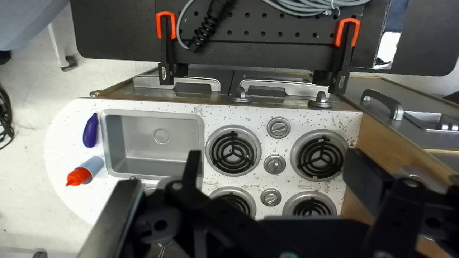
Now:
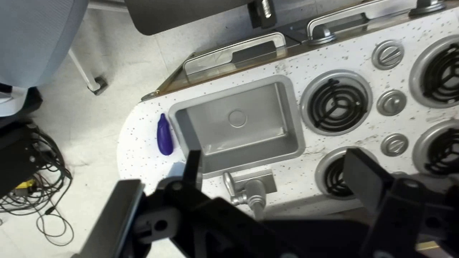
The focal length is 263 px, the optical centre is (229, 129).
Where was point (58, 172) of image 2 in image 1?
[1, 127]
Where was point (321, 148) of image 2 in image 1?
[215, 181]
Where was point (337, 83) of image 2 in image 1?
[236, 136]
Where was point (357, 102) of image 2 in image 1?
[247, 155]
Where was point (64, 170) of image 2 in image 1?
[8, 127]
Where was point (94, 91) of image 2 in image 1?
[62, 67]
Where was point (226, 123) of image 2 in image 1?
[151, 137]
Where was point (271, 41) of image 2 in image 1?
[209, 85]
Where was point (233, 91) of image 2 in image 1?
[157, 115]
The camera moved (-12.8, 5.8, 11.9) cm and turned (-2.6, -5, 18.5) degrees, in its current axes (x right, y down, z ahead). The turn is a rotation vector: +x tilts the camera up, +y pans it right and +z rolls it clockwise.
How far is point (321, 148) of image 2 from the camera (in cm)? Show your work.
In image 1: (215, 181)
Lens distortion: small
Corrected for the turn = (215, 181) rotated by (2.6, 5, -18.5) degrees = (253, 167)
Parallax in x = 253 - 321 = -68 px
Pixels from centre = 253 - 229 = 24 px
Depth = (focal length * move right - pixels from centre * move ahead) / parallax = (263 * (-12.8) - 24 * 11.9) / (-68) = (-3366.4 - 285.6) / (-68) = -3652 / (-68) = 53.7 cm
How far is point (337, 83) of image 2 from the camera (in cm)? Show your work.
In image 1: (236, 136)
Lens distortion: small
Corrected for the turn = (236, 136) rotated by (2.6, 5, -18.5) degrees = (259, 118)
Parallax in x = 259 - 337 = -78 px
Pixels from centre = 259 - 229 = 30 px
Depth = (focal length * move right - pixels from centre * move ahead) / parallax = (263 * (-12.8) - 30 * 11.9) / (-78) = (-3366.4 - 357) / (-78) = -3723.4 / (-78) = 47.7 cm
